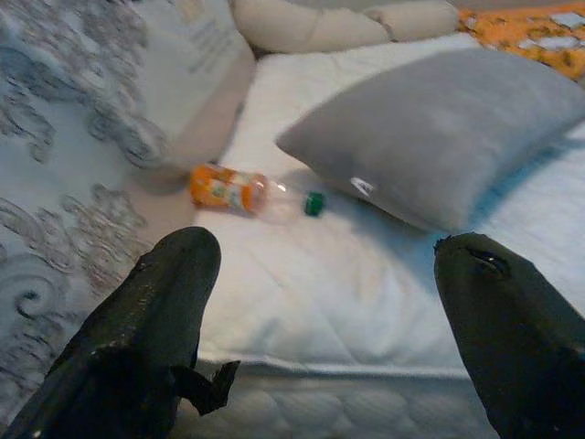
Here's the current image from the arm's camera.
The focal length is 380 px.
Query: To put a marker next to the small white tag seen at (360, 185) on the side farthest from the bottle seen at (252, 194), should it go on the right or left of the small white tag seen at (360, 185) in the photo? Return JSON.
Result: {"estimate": "right"}
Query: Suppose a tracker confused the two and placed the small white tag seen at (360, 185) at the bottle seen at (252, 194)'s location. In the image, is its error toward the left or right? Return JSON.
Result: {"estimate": "left"}
